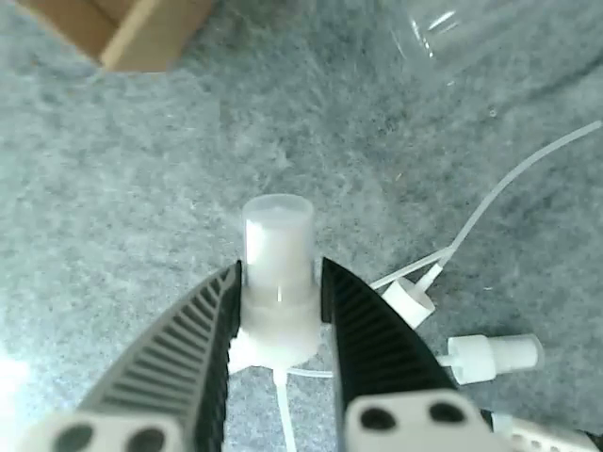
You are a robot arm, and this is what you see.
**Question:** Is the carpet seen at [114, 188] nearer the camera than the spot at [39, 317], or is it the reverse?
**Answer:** carpet seen at [114, 188]

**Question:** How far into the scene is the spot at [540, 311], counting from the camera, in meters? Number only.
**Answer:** 0.211

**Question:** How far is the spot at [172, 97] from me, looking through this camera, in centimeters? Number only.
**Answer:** 18.2

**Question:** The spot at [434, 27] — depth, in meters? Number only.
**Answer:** 0.167

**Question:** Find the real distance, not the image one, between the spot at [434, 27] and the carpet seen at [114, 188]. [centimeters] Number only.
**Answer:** 15.5

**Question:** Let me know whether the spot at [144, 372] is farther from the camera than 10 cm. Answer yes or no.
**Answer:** No.

